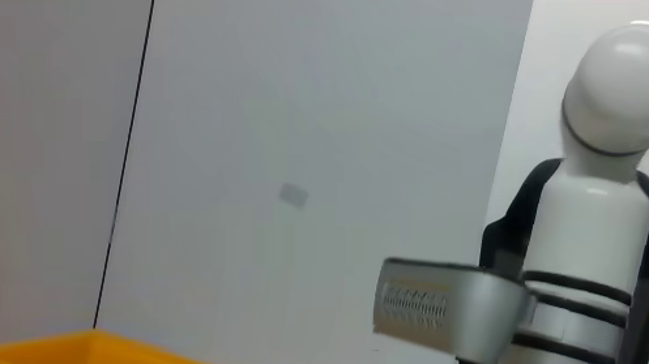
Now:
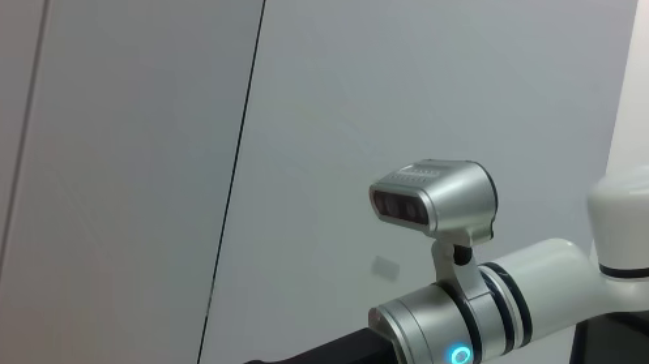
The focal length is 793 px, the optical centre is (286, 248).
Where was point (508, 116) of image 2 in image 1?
[418, 42]
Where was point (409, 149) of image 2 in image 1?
[319, 73]
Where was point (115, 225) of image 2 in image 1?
[2, 141]
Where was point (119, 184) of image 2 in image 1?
[5, 97]
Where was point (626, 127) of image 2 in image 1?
[537, 65]
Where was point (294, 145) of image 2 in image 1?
[201, 65]
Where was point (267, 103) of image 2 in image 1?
[172, 20]
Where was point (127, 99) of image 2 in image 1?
[12, 3]
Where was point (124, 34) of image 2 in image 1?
out of view
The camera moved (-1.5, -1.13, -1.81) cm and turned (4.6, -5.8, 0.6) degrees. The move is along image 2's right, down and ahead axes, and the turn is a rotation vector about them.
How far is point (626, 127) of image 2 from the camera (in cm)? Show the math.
In image 1: (537, 65)
Lens distortion: small
Without the rotation = (537, 65) rotated by (-4.6, 5.8, -0.6) degrees = (622, 122)
Parallax in y = 122 - 127 = -5 px, too small to triangulate
Estimated depth ≈ 232.5 cm
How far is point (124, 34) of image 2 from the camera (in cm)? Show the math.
In image 1: out of view, so can't triangulate
Estimated depth ≈ 63.5 cm
